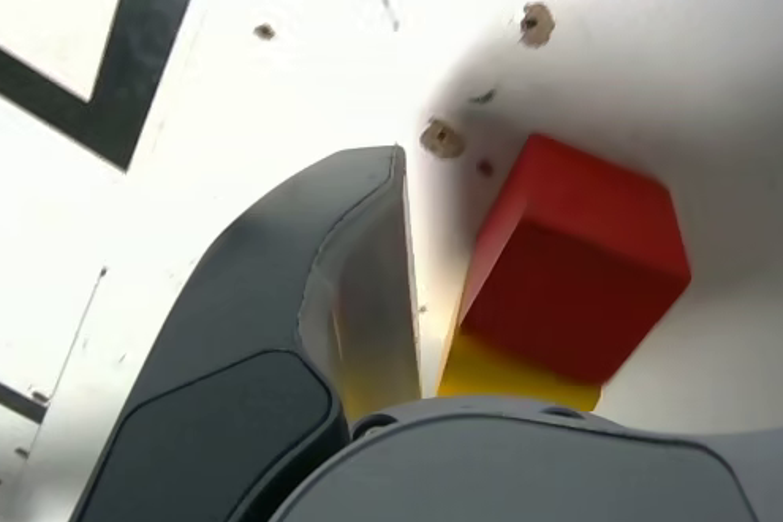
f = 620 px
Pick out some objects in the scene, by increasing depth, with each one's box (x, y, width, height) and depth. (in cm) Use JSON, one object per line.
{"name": "red cube", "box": [459, 134, 231, 250], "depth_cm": 13.4}
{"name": "yellow block", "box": [438, 331, 163, 80], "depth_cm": 16.0}

